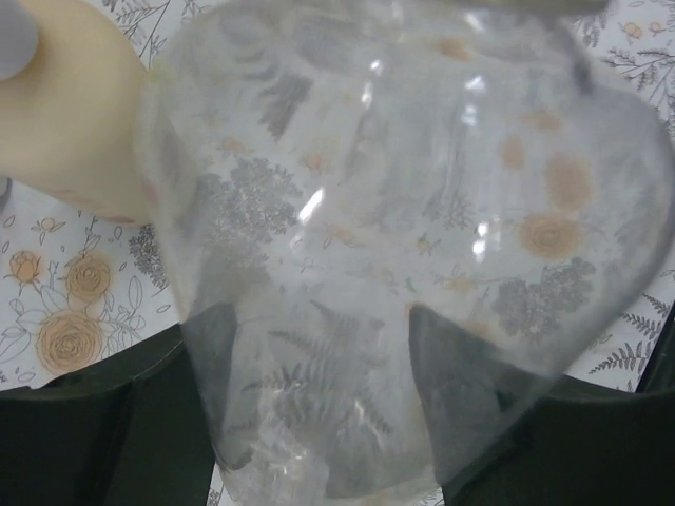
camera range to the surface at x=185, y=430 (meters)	0.10
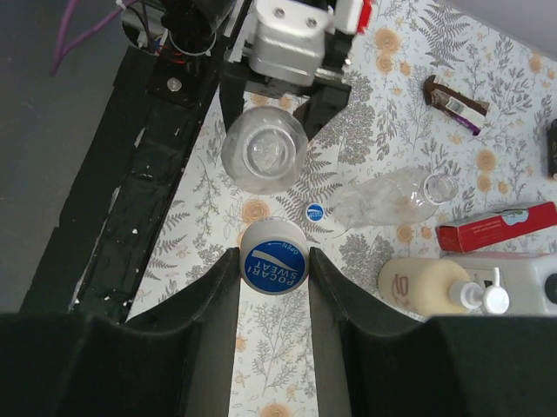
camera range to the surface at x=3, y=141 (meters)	0.44
